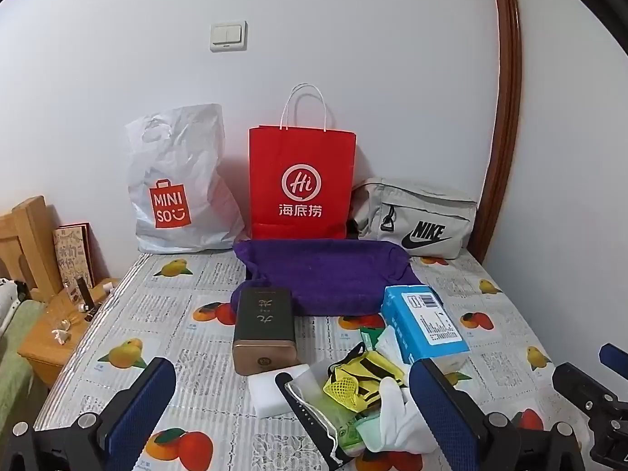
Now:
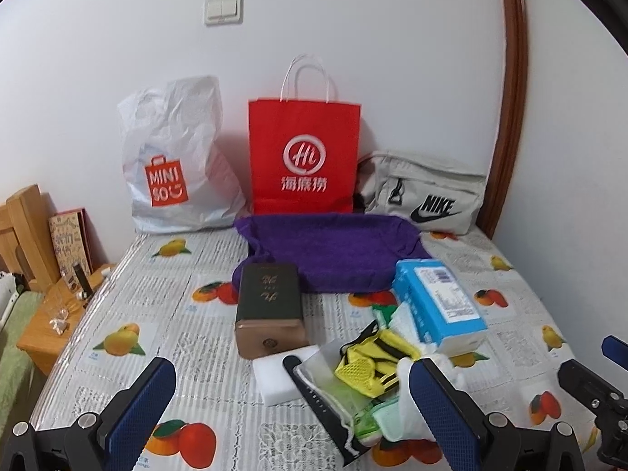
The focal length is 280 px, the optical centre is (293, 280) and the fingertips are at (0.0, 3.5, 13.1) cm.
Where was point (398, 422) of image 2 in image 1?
[379, 435]
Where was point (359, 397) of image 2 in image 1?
[344, 412]
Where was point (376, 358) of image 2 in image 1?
[361, 377]
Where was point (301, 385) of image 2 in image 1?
[292, 400]
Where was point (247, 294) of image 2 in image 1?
[244, 316]
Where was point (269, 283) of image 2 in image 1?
[265, 306]
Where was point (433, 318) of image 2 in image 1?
[416, 340]
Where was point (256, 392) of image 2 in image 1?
[250, 405]
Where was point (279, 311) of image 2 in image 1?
[273, 332]
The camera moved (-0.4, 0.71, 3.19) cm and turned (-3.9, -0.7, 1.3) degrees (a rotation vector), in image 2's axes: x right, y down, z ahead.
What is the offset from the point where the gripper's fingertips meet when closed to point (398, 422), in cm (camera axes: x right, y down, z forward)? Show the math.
Match in image 1: (379, 435)
Lens distortion: too large to triangulate
Depth by eye ~ 23.3 cm
Right of the camera ~ 10.2 cm
Down from the camera ~ 13.8 cm
Offset = (right, down, depth) - fingertips = (10.2, 13.8, 23.3) - (0.0, 3.5, 13.1) = (10.2, 10.3, 10.2) cm
Between the fingers? no
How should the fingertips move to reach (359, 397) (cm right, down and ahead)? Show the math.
Match in image 1: (344, 412)
Lens distortion: too large to triangulate
Depth by eye ~ 26.7 cm
Right of the camera ~ 6.8 cm
Down from the camera ~ 12.2 cm
Offset = (right, down, depth) - fingertips = (6.8, 12.2, 26.7) - (0.0, 3.5, 13.1) = (6.8, 8.7, 13.6) cm
Between the fingers? no
